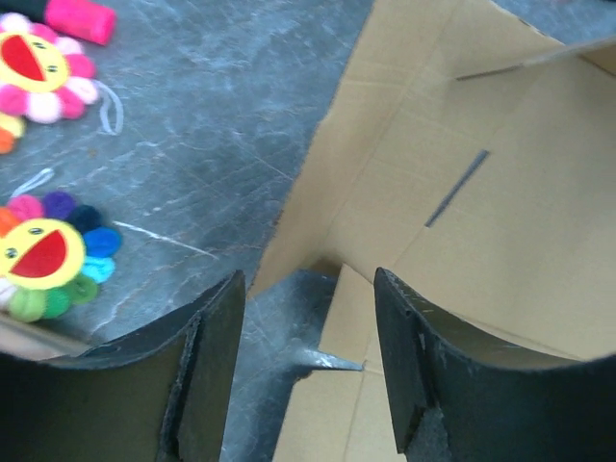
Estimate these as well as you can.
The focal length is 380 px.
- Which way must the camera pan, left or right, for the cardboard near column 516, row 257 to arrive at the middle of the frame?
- Right.
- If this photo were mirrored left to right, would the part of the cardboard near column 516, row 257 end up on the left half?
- Yes.
